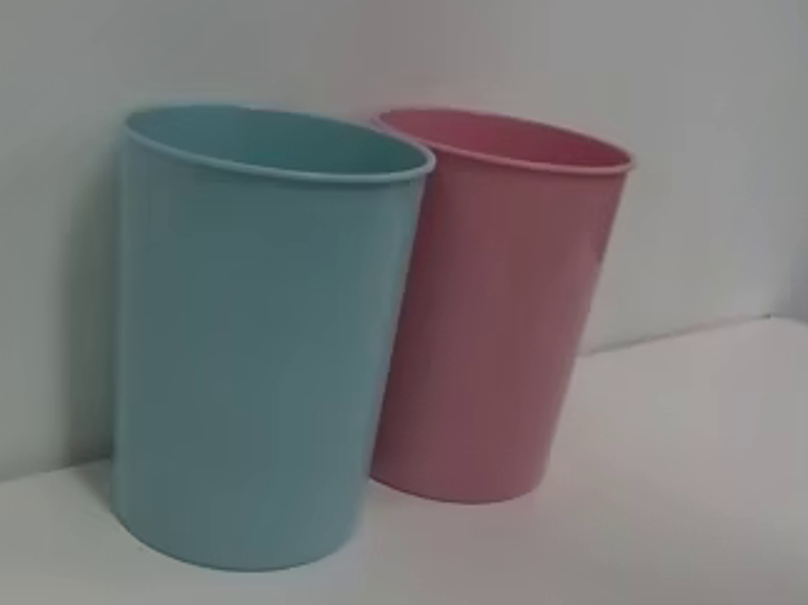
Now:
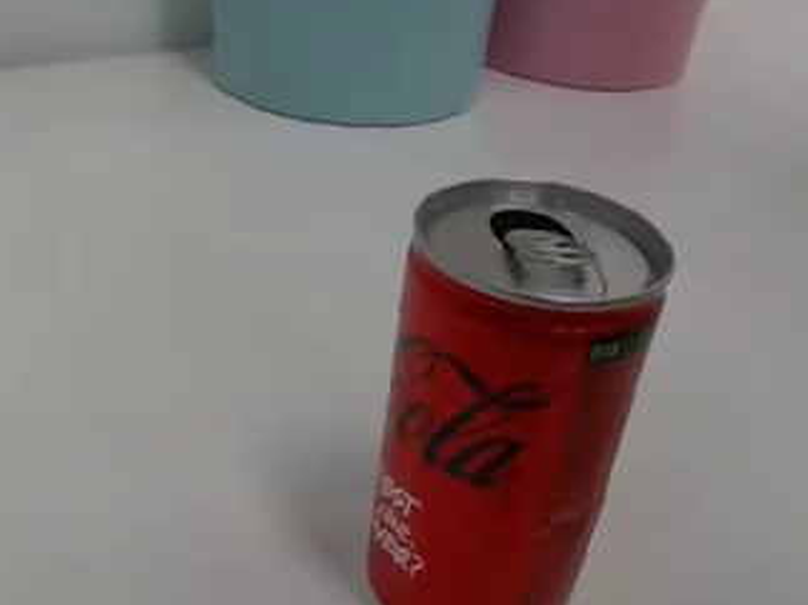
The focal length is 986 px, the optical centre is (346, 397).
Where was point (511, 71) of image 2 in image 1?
[393, 484]
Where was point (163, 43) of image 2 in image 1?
[67, 459]
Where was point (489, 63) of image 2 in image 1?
[373, 476]
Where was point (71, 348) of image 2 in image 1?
out of view
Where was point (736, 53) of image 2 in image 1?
[591, 442]
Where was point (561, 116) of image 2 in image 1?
[438, 540]
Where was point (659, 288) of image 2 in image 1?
out of view
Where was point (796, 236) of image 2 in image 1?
out of view
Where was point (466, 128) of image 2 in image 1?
[352, 564]
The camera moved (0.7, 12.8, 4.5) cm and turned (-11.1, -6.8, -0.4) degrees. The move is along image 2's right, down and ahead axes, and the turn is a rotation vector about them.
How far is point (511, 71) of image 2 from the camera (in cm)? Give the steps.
In image 1: (393, 484)
Lens distortion: small
Without the rotation = (393, 484) rotated by (11.1, 6.8, 0.4) degrees = (512, 293)
Shift in y = 293 − 71 = 222 px
Pixels from centre = 293 − 397 = -104 px
Depth = (focal length × move down − pixels from centre × move ahead) / shift = (986 × 12.8 − (-104) × 4.5) / 222 = (12620.8 − (-468)) / 222 = 13088.8 / 222 = 59.0 cm
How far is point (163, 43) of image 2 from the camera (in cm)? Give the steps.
In image 1: (67, 459)
Lens distortion: small
Without the rotation = (67, 459) rotated by (11.1, 6.8, 0.4) degrees = (189, 266)
Shift in y = 266 − 43 = 223 px
Pixels from centre = 266 − 397 = -131 px
Depth = (focal length × move down − pixels from centre × move ahead) / shift = (986 × 12.8 − (-131) × 4.5) / 223 = (12620.8 − (-589.5)) / 223 = 13210.3 / 223 = 59.2 cm
